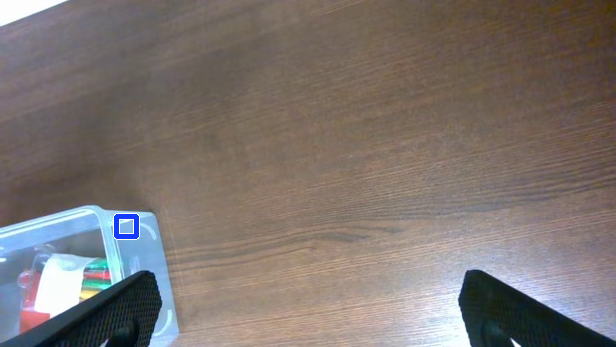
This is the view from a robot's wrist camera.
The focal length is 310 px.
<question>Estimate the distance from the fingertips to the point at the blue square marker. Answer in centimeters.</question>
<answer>31.3</answer>
